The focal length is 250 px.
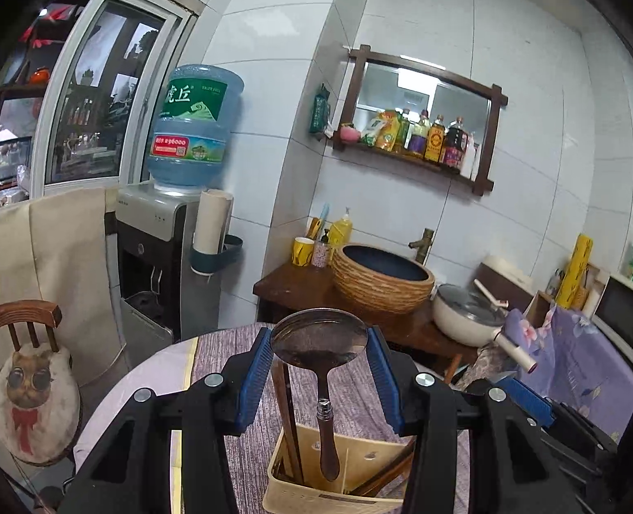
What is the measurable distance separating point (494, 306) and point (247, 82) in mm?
1155

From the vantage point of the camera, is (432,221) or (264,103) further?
(432,221)

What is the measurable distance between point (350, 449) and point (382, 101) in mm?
1215

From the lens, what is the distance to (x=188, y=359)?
16.31 inches

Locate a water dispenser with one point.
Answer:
(164, 247)

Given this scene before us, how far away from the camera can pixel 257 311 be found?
0.912 metres

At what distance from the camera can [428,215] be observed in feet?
3.390

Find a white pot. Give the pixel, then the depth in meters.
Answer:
(465, 320), 0.646 meters

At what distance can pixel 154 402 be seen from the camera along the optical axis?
60 millimetres

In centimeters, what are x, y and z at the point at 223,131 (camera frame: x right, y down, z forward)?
(-28.2, -38.5, 66.1)

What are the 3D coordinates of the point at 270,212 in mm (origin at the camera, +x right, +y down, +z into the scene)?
(-148, -144, 802)

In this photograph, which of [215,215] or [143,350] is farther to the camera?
[143,350]

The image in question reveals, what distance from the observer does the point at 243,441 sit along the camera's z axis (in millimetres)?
292

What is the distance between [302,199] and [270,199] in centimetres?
25.4

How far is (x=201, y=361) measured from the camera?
0.420 metres

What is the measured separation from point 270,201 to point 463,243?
33.77 inches

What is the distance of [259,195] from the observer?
0.797 meters

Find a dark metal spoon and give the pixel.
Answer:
[320,342]

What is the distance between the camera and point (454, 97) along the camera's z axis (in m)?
0.857

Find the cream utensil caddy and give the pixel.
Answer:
[331, 499]

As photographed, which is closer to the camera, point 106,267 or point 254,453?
point 254,453

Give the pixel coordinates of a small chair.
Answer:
(28, 383)

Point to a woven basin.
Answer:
(380, 280)
